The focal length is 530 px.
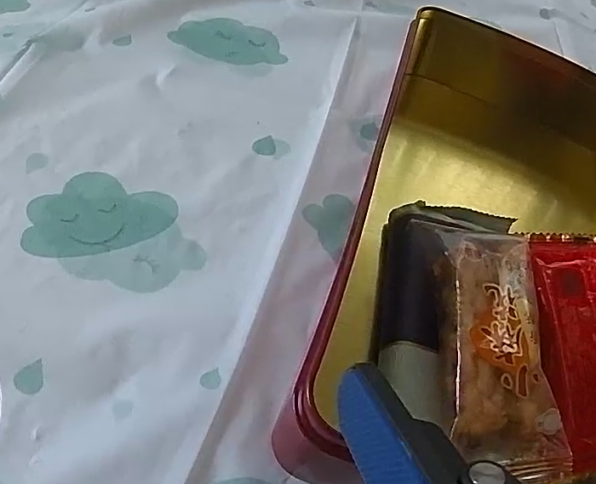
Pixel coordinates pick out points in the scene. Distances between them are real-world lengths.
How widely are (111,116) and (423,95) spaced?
174mm

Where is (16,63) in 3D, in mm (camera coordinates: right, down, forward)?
(-161, -107, 263)

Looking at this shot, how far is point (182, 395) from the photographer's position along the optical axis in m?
0.175

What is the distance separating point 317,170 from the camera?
24.7 centimetres

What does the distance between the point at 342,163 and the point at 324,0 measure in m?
0.159

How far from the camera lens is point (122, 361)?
0.179m

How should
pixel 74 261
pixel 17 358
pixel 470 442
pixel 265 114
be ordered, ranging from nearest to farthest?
pixel 470 442, pixel 17 358, pixel 74 261, pixel 265 114

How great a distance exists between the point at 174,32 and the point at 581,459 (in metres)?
0.307

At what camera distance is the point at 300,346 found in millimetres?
194

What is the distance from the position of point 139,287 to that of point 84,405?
5.2 centimetres

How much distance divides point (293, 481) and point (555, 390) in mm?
110

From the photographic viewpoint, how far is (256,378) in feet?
0.603

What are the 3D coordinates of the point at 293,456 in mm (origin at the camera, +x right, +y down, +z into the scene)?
(1, 72, 169)

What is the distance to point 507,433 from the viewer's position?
152 mm

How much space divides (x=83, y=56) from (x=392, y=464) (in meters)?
0.275

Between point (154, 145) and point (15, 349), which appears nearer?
point (15, 349)

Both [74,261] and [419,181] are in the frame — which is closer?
[74,261]

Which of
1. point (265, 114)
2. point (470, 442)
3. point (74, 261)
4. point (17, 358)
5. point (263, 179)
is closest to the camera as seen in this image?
point (470, 442)

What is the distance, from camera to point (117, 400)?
0.169 m

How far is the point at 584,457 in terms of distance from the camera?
169 millimetres

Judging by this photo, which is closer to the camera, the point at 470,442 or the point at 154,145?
the point at 470,442

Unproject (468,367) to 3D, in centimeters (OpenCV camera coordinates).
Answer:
(5.6, 3.9, 16.0)

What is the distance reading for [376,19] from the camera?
0.338 m
